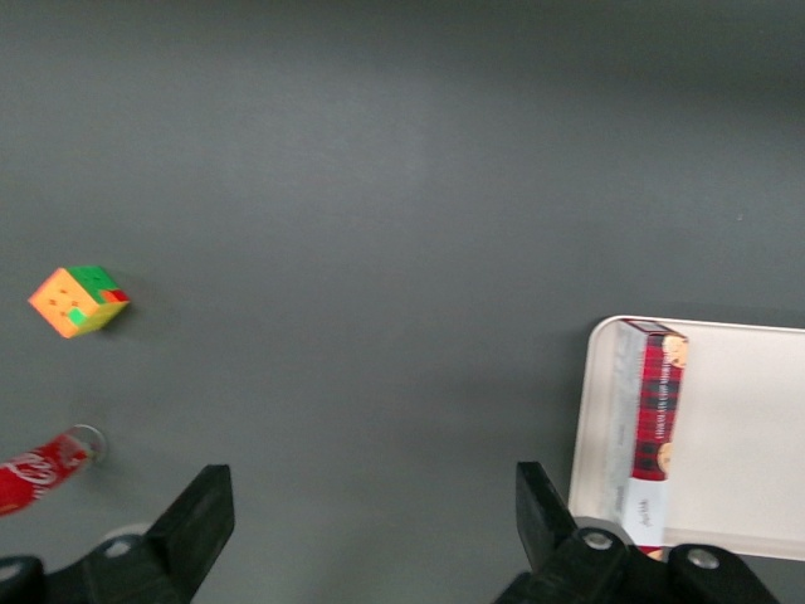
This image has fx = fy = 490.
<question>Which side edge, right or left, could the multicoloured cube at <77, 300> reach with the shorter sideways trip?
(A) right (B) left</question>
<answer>B</answer>
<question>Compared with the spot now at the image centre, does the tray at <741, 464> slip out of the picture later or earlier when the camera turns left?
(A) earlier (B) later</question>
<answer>A</answer>
